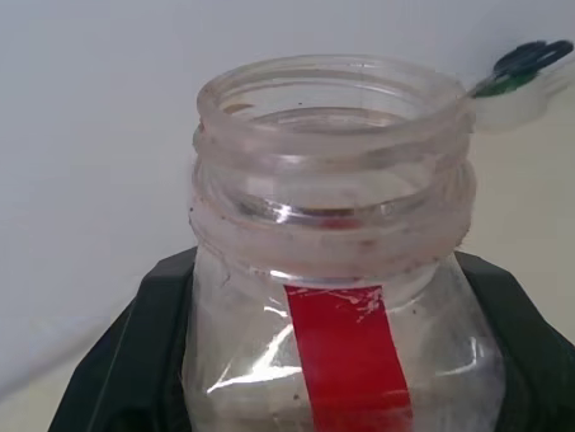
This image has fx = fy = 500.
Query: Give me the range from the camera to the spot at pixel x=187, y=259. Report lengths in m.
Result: 0.080 metres.
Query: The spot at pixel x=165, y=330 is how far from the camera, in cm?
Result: 6.7 centimetres.
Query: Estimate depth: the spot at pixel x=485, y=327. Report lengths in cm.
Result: 6.9 centimetres.
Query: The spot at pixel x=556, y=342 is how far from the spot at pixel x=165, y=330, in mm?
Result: 53 millimetres.
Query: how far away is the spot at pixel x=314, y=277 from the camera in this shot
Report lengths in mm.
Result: 65 millimetres.
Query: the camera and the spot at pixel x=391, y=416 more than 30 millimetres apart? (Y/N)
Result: Y.
